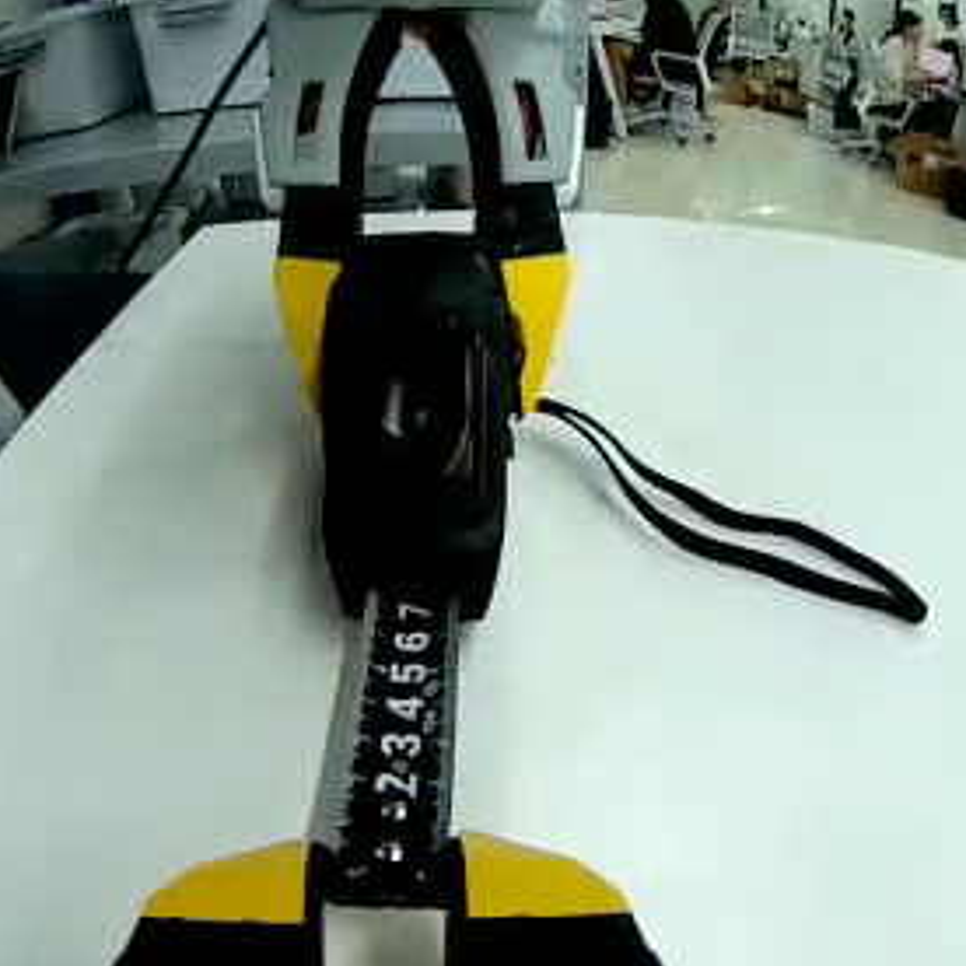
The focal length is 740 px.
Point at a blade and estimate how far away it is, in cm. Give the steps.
Position in the image: (386, 775)
Endpoints: (331, 749), (453, 755)
Size in the image = sqrt((453 - 331)^2 + (755 - 749)^2) = 122 px
Physical size ≈ 2.4 cm
Depth = focal length * physical size / size in the image = 740 * 2.4 / 122 = 14.6 cm
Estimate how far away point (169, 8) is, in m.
0.968
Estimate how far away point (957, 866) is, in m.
0.121
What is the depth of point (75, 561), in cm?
22.2
